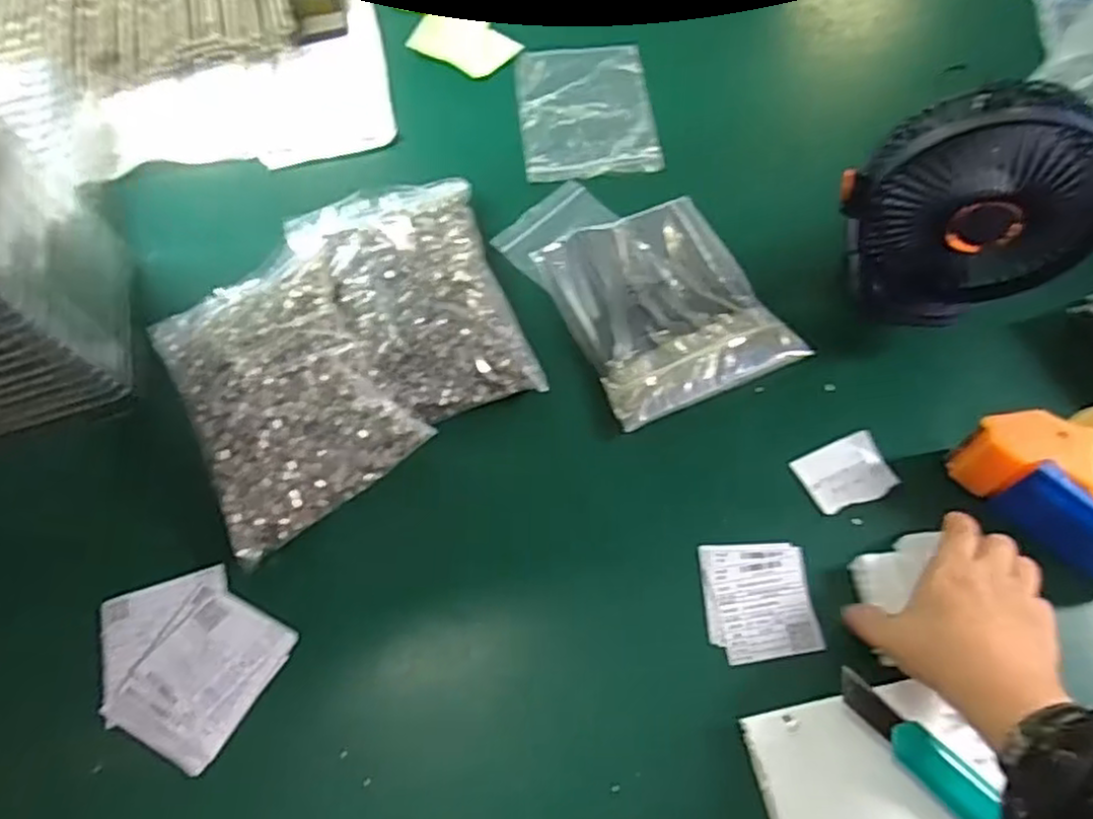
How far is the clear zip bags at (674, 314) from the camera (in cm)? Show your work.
Edges: (621, 217), (716, 396)
Actual size ≈ 15.9 cm
Apparent size = √((716 - 621)² + (396 - 217)²) = 203 px
Focal length ≈ 710 px
Distance from the camera = focal length × actual size / apparent size = 710 × 15.9 / 203 = 55.6 cm
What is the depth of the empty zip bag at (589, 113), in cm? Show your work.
Edges: (518, 114), (653, 114)
Actual size ≈ 13.1 cm
Apparent size = 653 - 518 = 135 px
Distance from the camera = focal length × actual size / apparent size = 710 × 13.1 / 135 = 68.9 cm
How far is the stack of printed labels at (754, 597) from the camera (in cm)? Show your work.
Edges: (705, 620), (818, 620)
Actual size ≈ 7.2 cm
Apparent size = 818 - 705 = 113 px
Distance from the camera = focal length × actual size / apparent size = 710 × 7.2 / 113 = 45.2 cm
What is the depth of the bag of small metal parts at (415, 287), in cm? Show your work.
Edges: (369, 189), (456, 414)
Actual size ≈ 18.9 cm
Apparent size = √((456 - 369)² + (414 - 189)²) = 241 px
Distance from the camera = focal length × actual size / apparent size = 710 × 18.9 / 241 = 55.7 cm
